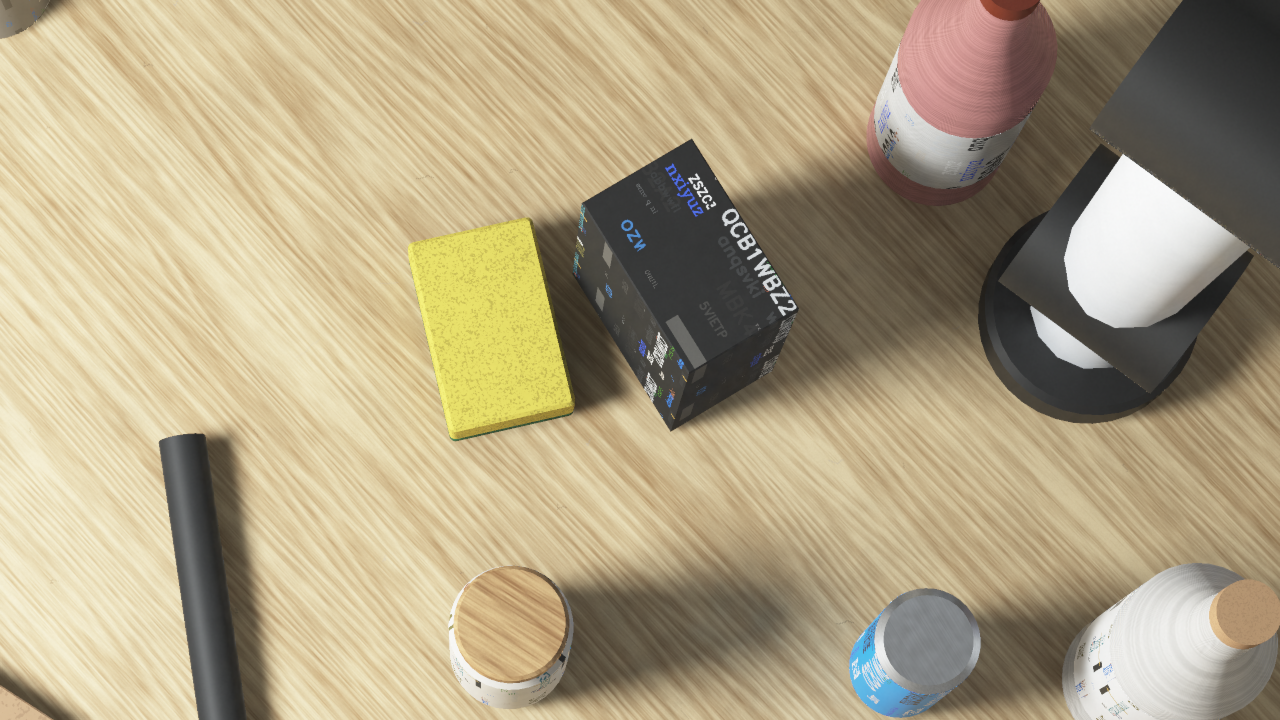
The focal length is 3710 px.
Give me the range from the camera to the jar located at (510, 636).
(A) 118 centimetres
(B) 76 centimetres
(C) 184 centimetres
(C)
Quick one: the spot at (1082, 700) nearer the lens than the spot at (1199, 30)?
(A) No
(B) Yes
(A)
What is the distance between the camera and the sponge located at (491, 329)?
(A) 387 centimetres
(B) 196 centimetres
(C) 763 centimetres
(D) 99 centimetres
(B)
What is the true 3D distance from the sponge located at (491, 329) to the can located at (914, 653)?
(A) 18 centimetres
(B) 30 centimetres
(B)
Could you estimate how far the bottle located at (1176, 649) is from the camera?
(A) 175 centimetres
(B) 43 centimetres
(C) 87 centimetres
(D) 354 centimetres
(A)
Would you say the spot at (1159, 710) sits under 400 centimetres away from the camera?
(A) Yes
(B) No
(A)
